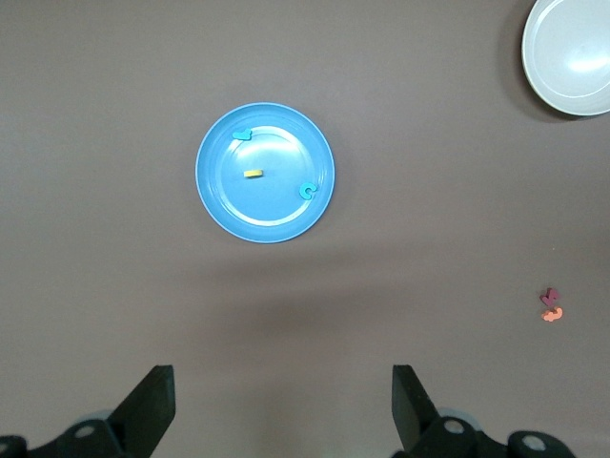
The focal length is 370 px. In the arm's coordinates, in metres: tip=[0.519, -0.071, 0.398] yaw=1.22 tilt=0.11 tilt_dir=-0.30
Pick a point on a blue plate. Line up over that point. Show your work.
Blue plate: at (265, 164)
Where the gripper would land: (299, 224)
Gap right in the picture ≈ -0.047 m
Gap up in the picture ≈ 0.087 m
Picture right, in the arm's axes = (cos(yaw), sin(yaw)) = (cos(1.22), sin(1.22)) = (0.344, 0.939)
Picture up, in the arm's axes = (-sin(yaw), cos(yaw)) = (-0.939, 0.344)
Move = gap right × picture right + gap up × picture up = -0.047 × (0.344, 0.939) + 0.087 × (-0.939, 0.344) = (-0.098, -0.014) m
Target = tip + move = (0.519, -0.071) + (-0.098, -0.014) = (0.421, -0.085) m
Distance to move = √((-0.098)² + (-0.014)²) = 0.099 m
Lined up before the move (within 0.02 m)? 0.099 ≥ 0.02, so no
